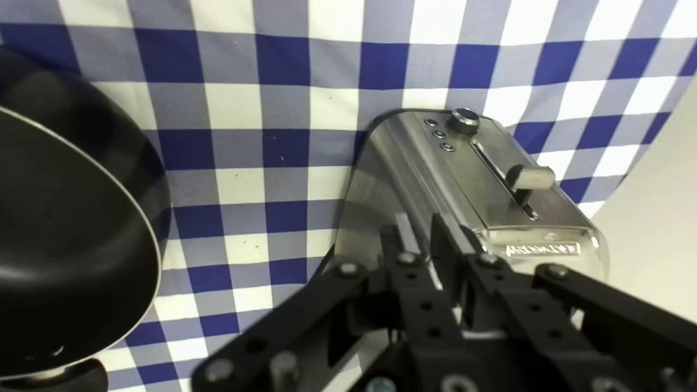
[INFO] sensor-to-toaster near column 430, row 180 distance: 28.0 cm
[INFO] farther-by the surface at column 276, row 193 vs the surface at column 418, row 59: 5.3 cm
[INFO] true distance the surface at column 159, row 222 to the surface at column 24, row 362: 17.9 cm
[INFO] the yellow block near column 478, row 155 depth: not visible
